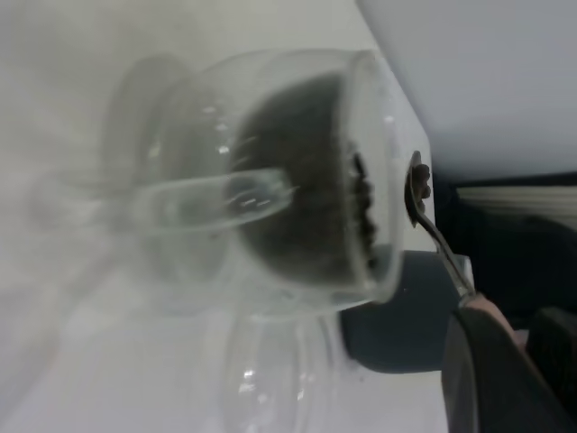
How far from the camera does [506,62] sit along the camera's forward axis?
0.748 m

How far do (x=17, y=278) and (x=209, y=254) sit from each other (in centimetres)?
9.3

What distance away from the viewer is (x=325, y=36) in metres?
0.418

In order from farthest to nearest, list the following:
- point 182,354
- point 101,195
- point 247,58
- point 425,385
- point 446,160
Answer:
point 446,160 > point 425,385 > point 247,58 > point 182,354 > point 101,195

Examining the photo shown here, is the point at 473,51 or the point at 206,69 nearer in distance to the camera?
the point at 206,69

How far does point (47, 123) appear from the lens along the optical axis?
0.162 metres

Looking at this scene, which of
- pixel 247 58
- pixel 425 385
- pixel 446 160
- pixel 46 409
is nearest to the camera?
pixel 46 409

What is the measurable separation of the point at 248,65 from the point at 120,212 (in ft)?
0.421

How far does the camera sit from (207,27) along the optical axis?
0.252m

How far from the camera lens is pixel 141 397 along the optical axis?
0.196 metres

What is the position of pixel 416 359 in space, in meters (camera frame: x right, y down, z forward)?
(0.083, 0.093, 0.376)

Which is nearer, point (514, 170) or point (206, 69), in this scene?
point (206, 69)

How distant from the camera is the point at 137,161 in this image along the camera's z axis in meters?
0.195

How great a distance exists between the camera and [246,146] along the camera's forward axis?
7.26 inches

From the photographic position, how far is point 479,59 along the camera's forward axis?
2.452 feet

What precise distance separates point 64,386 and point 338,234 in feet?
0.304

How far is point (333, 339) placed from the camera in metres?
0.389

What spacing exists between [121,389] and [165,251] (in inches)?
1.99

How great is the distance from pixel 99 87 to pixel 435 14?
1.842 feet

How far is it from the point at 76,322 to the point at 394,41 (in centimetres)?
63.2

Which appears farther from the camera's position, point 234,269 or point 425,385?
point 425,385

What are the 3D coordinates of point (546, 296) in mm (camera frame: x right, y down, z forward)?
(524, 153, 1160)

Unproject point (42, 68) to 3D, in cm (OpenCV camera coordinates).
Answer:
(-7.3, -4.5, 16.1)
